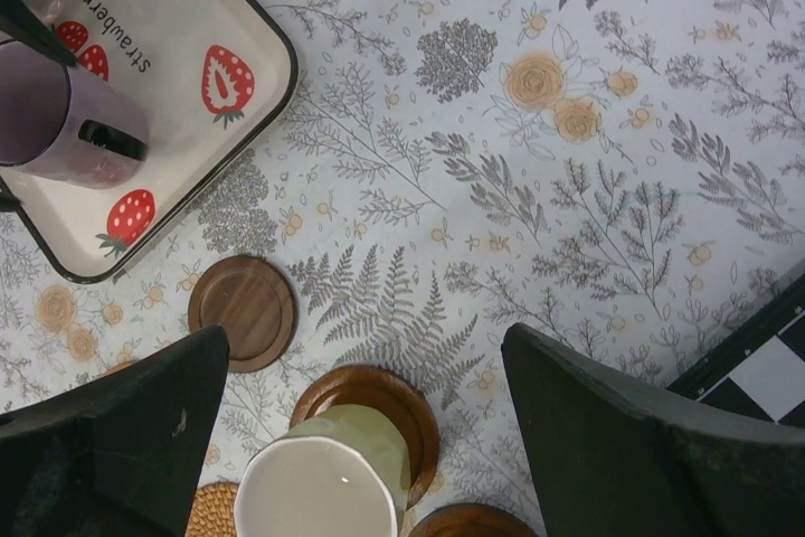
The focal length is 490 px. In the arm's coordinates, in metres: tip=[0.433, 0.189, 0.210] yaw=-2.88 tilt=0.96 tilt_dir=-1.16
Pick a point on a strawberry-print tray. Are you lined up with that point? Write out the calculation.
Strawberry-print tray: pixel (197, 56)
Where the gripper would land, going straight down: (426, 319)
Offset right in the picture ≈ -0.184 m
Offset up in the picture ≈ 0.214 m
Picture right, in the arm's axes = (cos(yaw), sin(yaw)) = (cos(-2.88), sin(-2.88)) = (-0.966, -0.259)
Picture up, in the arm's axes = (-sin(yaw), cos(yaw)) = (0.259, -0.966)
Move = offset right × picture right + offset up × picture up = -0.184 × (-0.966, -0.259) + 0.214 × (0.259, -0.966) = (0.233, -0.159) m
New position = tip + move = (0.433, 0.189) + (0.233, -0.159) = (0.666, 0.030) m
Distance to move = √(0.233² + (-0.159)²) = 0.282 m
Lined up (within 0.02 m)? 0.282 ≥ 0.02, so no
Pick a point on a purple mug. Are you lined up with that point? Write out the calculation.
Purple mug: pixel (19, 100)
Where the gripper would land, going straight down: (426, 319)
Offset right in the picture ≈ -0.299 m
Offset up in the picture ≈ 0.165 m
Picture right, in the arm's axes = (cos(yaw), sin(yaw)) = (cos(-2.88), sin(-2.88)) = (-0.966, -0.259)
Picture up, in the arm's axes = (-sin(yaw), cos(yaw)) = (0.259, -0.966)
Move = offset right × picture right + offset up × picture up = -0.299 × (-0.966, -0.259) + 0.165 × (0.259, -0.966) = (0.332, -0.082) m
New position = tip + move = (0.433, 0.189) + (0.332, -0.082) = (0.765, 0.107) m
Distance to move = √(0.332² + (-0.082)²) = 0.342 m
Lined up (within 0.02 m)? 0.342 ≥ 0.02, so no
